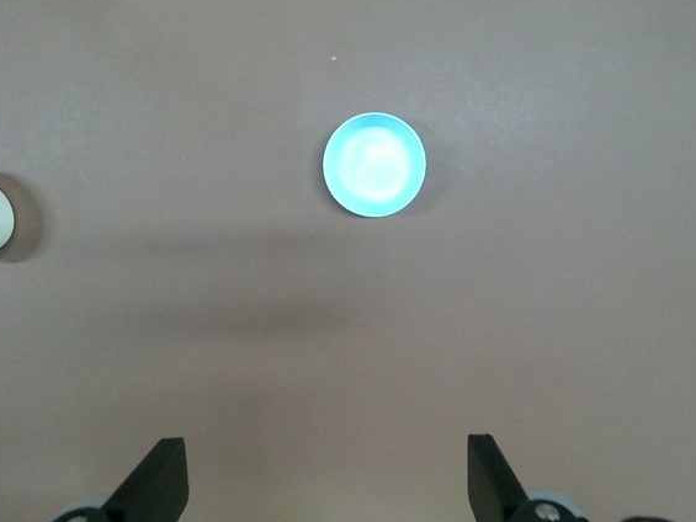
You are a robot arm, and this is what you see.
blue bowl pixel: (375, 165)
